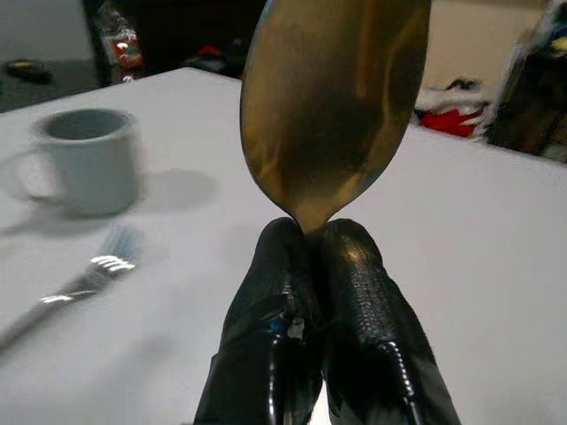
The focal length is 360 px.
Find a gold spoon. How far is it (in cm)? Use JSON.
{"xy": [333, 73], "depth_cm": 8.5}
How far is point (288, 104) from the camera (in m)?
0.085
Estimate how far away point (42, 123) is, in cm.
32.3
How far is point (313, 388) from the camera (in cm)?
6.5
